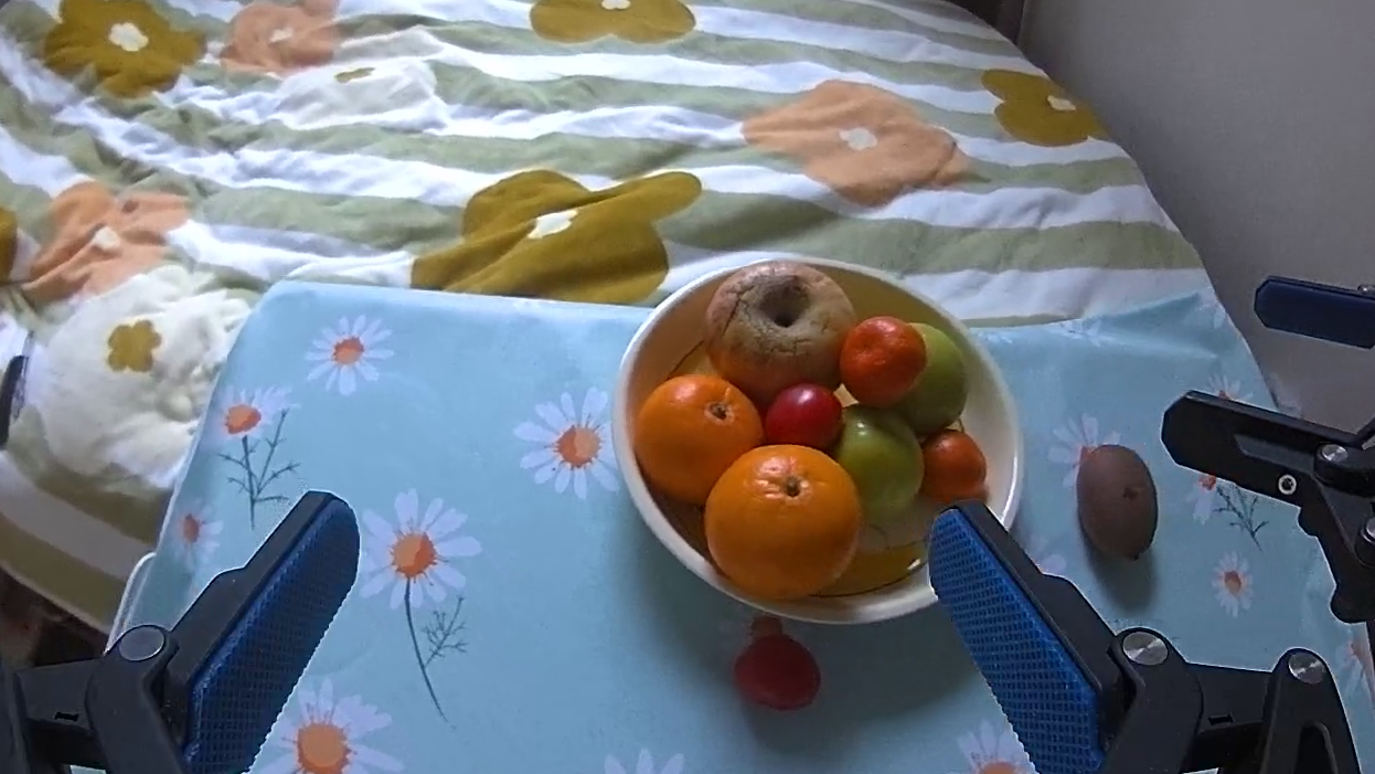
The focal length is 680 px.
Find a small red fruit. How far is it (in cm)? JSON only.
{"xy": [807, 414], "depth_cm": 27.2}
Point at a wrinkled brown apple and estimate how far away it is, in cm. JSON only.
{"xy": [776, 320], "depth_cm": 30.4}
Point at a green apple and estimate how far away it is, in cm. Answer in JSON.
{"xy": [881, 455], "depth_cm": 26.4}
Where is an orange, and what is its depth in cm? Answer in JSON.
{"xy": [782, 515], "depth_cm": 22.8}
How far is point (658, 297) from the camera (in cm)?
62.5
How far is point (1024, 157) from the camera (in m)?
0.816
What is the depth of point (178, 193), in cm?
74.7
